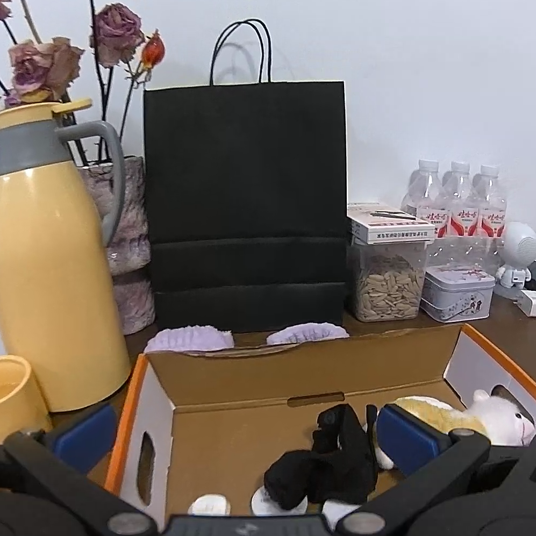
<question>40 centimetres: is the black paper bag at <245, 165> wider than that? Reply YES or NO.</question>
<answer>NO.</answer>
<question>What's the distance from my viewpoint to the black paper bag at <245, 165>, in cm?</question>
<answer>46 centimetres.</answer>
